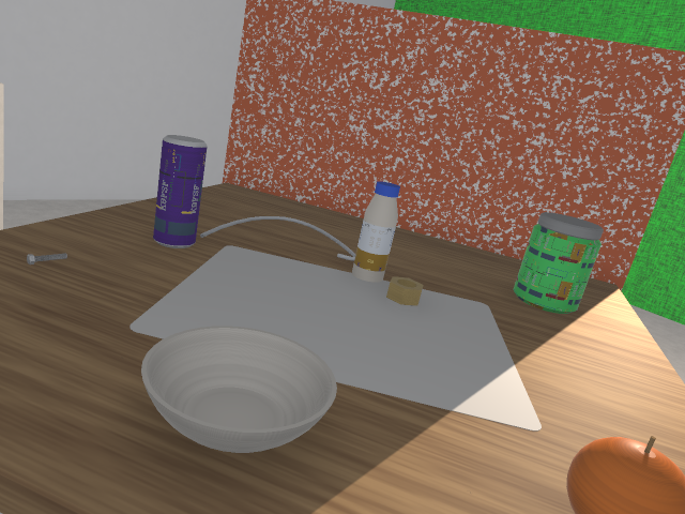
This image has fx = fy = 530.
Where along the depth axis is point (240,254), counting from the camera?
About 67.9 cm.

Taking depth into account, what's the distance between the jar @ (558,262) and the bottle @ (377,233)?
They're about 23.7 cm apart.

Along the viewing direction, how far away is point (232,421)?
34.7 cm.

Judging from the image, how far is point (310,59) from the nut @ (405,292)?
That's roughly 56.8 cm.

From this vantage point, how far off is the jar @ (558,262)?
Close to 69.1 cm.

